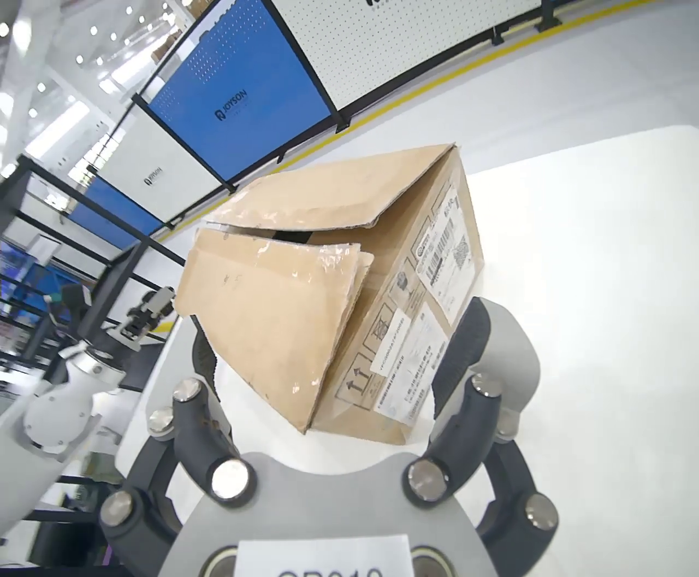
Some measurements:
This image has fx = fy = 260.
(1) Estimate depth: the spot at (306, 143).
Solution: 239.6 centimetres
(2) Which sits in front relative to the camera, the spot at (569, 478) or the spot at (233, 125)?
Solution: the spot at (569, 478)
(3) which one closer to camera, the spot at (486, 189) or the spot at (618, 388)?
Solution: the spot at (618, 388)
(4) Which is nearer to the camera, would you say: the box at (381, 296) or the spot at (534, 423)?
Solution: the box at (381, 296)
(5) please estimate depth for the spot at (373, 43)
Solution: 166.5 centimetres
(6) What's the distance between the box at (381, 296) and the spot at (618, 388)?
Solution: 21.9 centimetres
